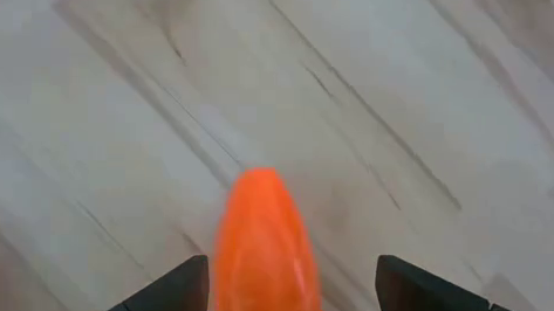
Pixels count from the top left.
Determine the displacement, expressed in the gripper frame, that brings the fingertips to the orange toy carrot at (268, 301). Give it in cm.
left 0.7 centimetres; down 1.5 centimetres; forward 0.7 centimetres
